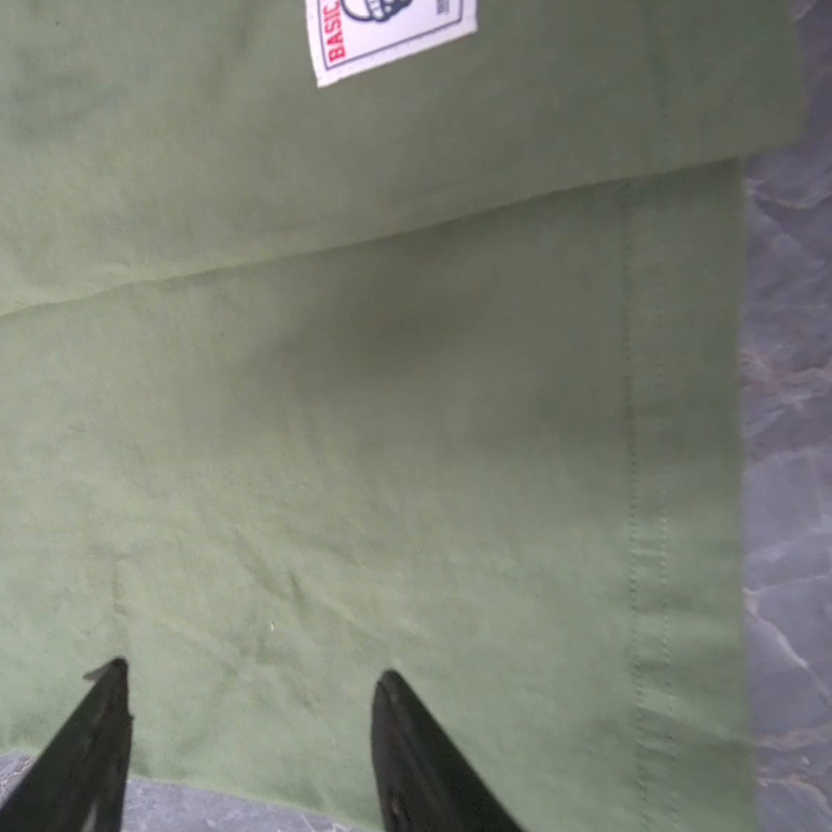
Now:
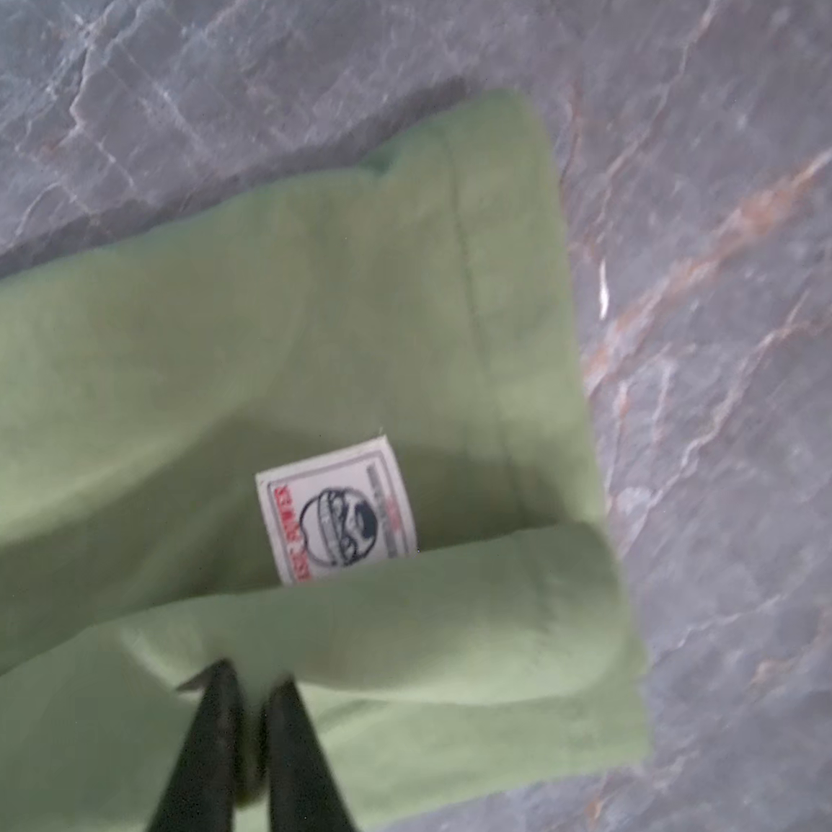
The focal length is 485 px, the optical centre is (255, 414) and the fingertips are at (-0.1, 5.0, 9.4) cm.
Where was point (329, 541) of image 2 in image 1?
out of view
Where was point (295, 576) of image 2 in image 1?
[325, 36]
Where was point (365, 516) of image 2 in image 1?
out of view
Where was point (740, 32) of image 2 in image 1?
out of view
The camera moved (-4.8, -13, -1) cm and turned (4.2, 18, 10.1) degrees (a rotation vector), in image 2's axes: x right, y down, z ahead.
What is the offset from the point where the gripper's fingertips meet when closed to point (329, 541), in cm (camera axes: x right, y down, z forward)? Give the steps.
In image 1: out of view, so can't triangulate
Depth ≈ 13.8 cm
Right of the camera ≈ 2.1 cm
Down from the camera ≈ 3.4 cm
From the fingertips = (right, down, depth) − fingertips = (2.1, 3.4, 13.8) − (-0.1, 5.0, 9.4) = (2.2, -1.6, 4.4) cm
Would the fingertips close on that exact spot? no
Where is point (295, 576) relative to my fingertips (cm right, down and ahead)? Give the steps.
In image 1: (325, 36)
Lens distortion: small
Corrected for the turn = (325, 36) rotated by (-4.2, -18, -10.1) degrees = (109, 89)
Parallax in y = 89 − 576 = -487 px
Pixels from centre = 89 − 414 = -325 px
Depth = (focal length × move down − pixels from centre × move ahead) / parallax = (485 × (-13) − (-325) × (-1)) / (-487) = (-6305 − 325) / (-487) = -6630 / (-487) = 13.6 cm
Right of the camera ≈ 1.1 cm
Down from the camera ≈ 4.3 cm
From the fingertips = (right, down, depth) − fingertips = (1.1, 4.3, 13.6) − (-0.1, 5.0, 9.4) = (1.2, -0.7, 4.2) cm
Would the fingertips close on that exact spot? no
